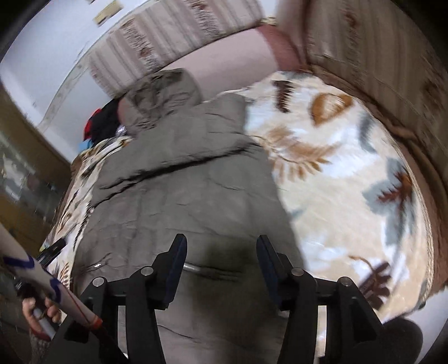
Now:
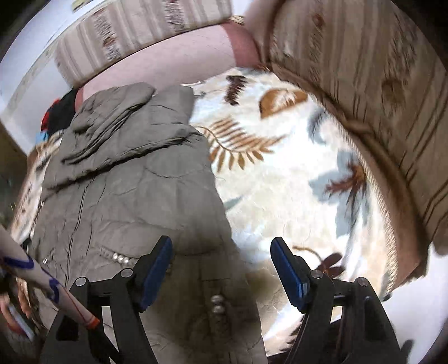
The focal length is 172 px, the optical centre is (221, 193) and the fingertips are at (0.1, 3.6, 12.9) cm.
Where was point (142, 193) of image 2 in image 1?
[208, 204]
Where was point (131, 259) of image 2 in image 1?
[202, 267]
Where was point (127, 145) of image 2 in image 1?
[185, 150]
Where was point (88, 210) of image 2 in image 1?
[148, 218]
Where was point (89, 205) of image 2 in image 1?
[149, 213]
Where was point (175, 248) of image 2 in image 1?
[246, 257]
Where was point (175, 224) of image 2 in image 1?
[246, 235]
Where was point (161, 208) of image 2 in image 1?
[230, 219]
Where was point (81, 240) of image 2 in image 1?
[142, 248]
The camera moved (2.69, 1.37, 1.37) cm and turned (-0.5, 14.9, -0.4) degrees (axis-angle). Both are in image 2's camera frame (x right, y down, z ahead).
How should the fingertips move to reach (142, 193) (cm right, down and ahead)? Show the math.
Match in image 1: (208, 204)
Lens distortion: too large to triangulate
Depth by eye ≈ 22.2 cm
Right of the camera ≈ -10.9 cm
Down from the camera ≈ 0.1 cm
Offset = (right, down, depth) - fingertips = (-10.9, 0.1, 22.2) - (0.1, 3.6, 12.9) = (-11.0, -3.5, 9.3) cm
Between the fingers? no
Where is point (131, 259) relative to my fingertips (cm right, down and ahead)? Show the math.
Match in image 1: (202, 267)
Lens distortion: too large to triangulate
Depth by eye ≈ 16.7 cm
Right of the camera ≈ -10.2 cm
Down from the camera ≈ 7.5 cm
Offset = (right, down, depth) - fingertips = (-10.2, 7.5, 16.7) - (0.1, 3.6, 12.9) = (-10.3, 3.9, 3.8) cm
Between the fingers? no
